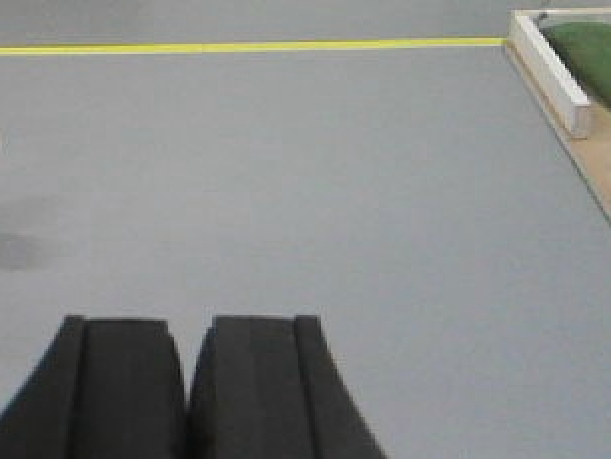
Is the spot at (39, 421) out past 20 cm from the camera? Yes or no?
no

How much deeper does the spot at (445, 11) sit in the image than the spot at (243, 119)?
55 cm

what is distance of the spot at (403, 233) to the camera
181 cm

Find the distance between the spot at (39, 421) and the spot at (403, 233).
171 cm

